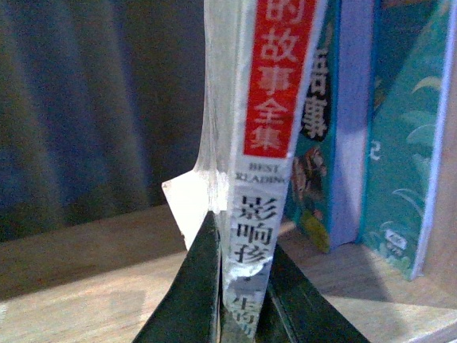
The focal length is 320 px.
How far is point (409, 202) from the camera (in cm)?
25.7
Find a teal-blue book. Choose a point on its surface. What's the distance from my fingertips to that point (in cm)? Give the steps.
Where the fingertips would meet: at (229, 223), depth ≈ 10.2 cm
Teal-blue book: at (417, 32), depth ≈ 22.1 cm
Forward = object depth - fingertip depth = 22.1 - 10.2 = 11.9 cm
Right of the fingertips ≈ 14.3 cm
Down from the fingertips ≈ -10.8 cm
Distance = √(forward² + right² + down²) = √(11.9² + 14.3² + (-10.8)²) = 21.5 cm
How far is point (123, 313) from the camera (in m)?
0.28
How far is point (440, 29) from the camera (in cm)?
20.7
